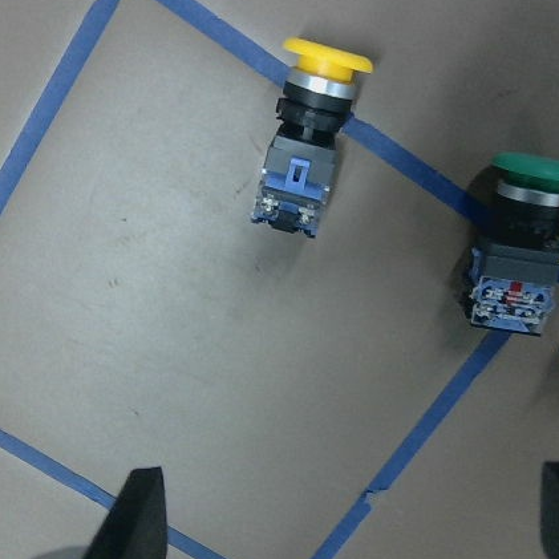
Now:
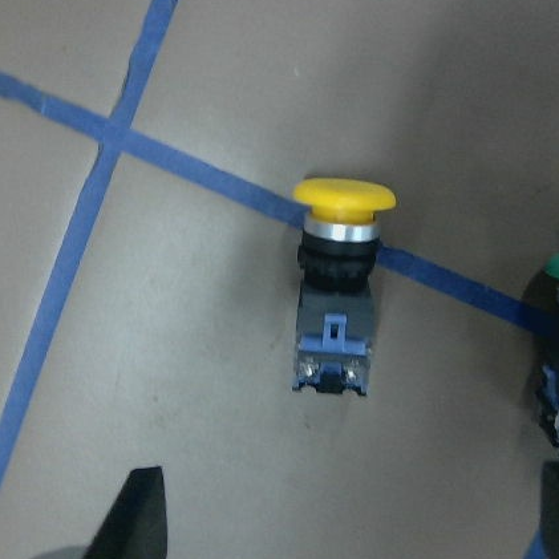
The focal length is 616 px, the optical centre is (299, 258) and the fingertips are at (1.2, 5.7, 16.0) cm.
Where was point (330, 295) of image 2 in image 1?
[299, 141]
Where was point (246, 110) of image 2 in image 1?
out of view
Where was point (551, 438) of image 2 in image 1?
[466, 311]
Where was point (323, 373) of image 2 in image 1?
[280, 211]
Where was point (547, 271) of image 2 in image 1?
[493, 162]
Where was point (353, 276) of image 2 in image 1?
[323, 129]
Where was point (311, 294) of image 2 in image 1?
[282, 137]
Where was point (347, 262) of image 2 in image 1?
[320, 115]
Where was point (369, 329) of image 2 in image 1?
[328, 182]
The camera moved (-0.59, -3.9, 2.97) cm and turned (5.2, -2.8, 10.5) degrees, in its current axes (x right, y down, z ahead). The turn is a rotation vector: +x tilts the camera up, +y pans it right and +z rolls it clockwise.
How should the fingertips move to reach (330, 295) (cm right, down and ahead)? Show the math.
In image 1: (299, 141)
Lens distortion: small
Corrected for the turn = (299, 141) rotated by (-5.2, 2.8, -10.5) degrees = (313, 197)
Parallax in y = 197 − 295 = -98 px
Pixels from centre = 197 − 258 = -61 px
Depth = (focal length × move down − pixels from centre × move ahead) ÷ parallax = (616 × (-3.9) − (-61) × 2.97) ÷ (-98) = (-2402.4 − (-181.17)) ÷ (-98) = -2221.23 ÷ (-98) = 22.7 cm
Right of the camera = (x − centre x) × depth ÷ focal length = (330 − 299) × 22.7 ÷ 616 = 1.1 cm
Down from the camera = (y − centre y) × depth ÷ focal length = (295 − 258) × 22.7 ÷ 616 = 1.4 cm
Offset = (right, down, depth) − fingertips = (1.1, 1.4, 22.7) − (1.2, 5.7, 16.0) = (-0.1, -4.3, 6.7) cm
Between the fingers? no
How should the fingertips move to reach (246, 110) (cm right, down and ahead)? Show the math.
In image 1: out of view, so can't triangulate
Depth by eye ≈ 25.3 cm
Right of the camera = (x − centre x) × depth ÷ focal length = (246 − 299) × 25.3 ÷ 616 = -2.2 cm
Down from the camera = (y − centre y) × depth ÷ focal length = (110 − 258) × 25.3 ÷ 616 = -6.1 cm
Offset = (right, down, depth) − fingertips = (-2.2, -6.1, 25.3) − (1.2, 5.7, 16.0) = (-3.4, -11.8, 9.3) cm
Between the fingers? no
